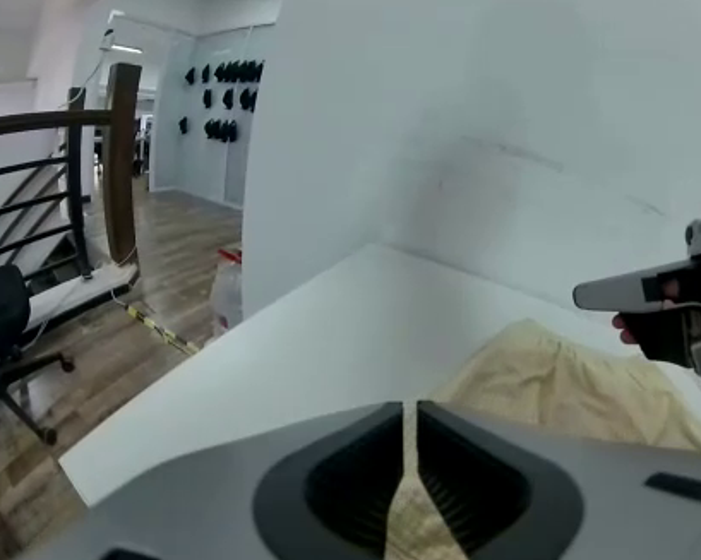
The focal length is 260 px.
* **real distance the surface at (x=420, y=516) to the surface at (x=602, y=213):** 62.5 centimetres.
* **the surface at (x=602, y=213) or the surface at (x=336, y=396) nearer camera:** The surface at (x=336, y=396).
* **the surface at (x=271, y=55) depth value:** 57.8 centimetres.
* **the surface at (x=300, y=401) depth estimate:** 26.4 centimetres.
